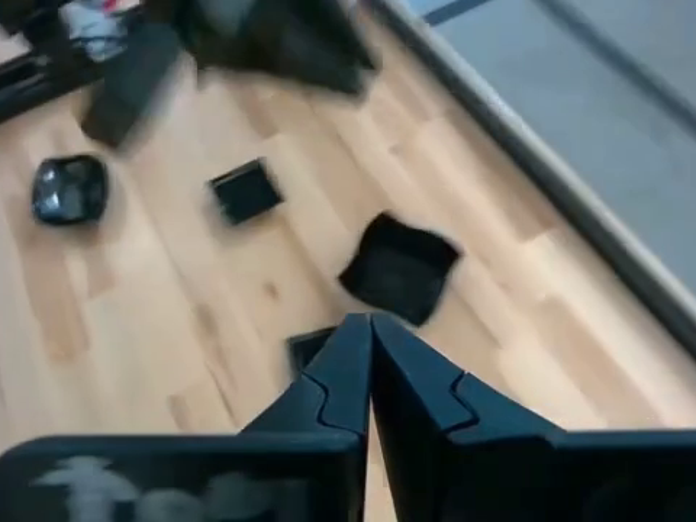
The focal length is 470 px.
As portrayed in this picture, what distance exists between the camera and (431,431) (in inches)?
2.64

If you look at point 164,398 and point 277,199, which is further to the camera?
point 277,199

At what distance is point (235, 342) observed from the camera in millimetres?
430

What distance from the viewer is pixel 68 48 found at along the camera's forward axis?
544mm

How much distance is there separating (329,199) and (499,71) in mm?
1392

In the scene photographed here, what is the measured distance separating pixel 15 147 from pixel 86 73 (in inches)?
4.85

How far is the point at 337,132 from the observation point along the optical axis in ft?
1.709

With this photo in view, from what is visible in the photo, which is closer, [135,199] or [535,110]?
[135,199]

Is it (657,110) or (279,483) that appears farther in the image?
(657,110)

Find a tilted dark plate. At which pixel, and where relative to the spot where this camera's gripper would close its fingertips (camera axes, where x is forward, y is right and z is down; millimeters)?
(398, 268), offset (333, 39, -10)

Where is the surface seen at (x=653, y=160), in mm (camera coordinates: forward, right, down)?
(1460, 933, -308)

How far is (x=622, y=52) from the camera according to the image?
1646mm

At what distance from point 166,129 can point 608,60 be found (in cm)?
165.0

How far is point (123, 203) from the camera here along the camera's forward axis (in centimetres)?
49.9

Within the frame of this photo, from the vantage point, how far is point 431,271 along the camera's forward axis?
44.0 centimetres

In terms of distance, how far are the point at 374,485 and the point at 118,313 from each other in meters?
0.282

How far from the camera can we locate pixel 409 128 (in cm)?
51.7

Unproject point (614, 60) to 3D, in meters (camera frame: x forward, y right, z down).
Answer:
(1.635, 0.915, -0.691)
